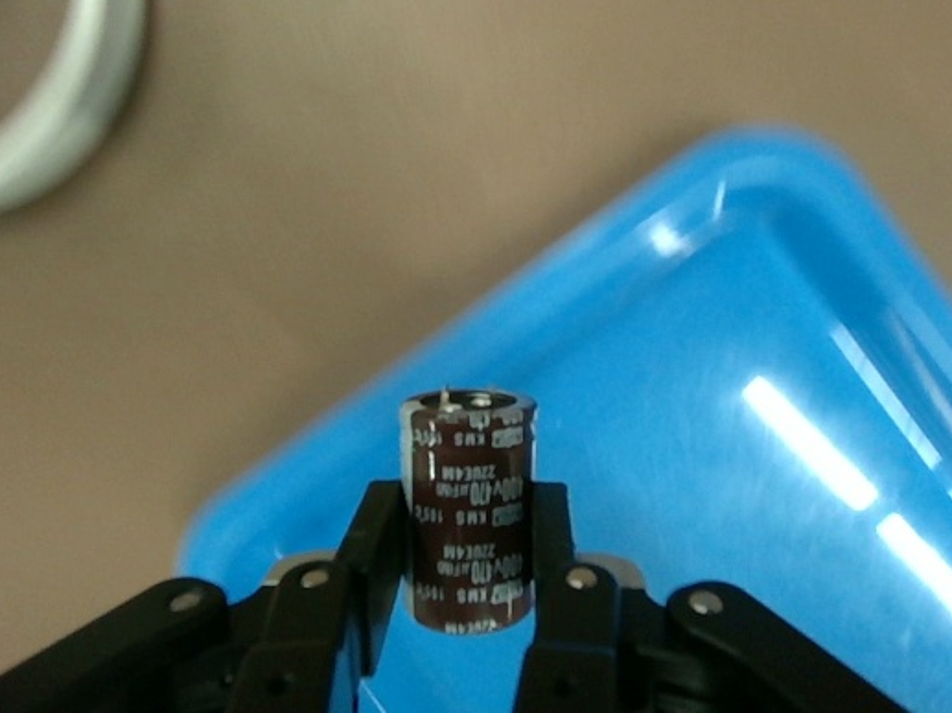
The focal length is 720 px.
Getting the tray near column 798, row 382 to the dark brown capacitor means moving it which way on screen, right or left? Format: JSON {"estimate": "left"}
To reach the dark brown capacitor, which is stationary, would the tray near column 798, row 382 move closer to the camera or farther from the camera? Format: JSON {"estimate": "closer"}
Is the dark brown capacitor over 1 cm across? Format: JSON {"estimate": true}
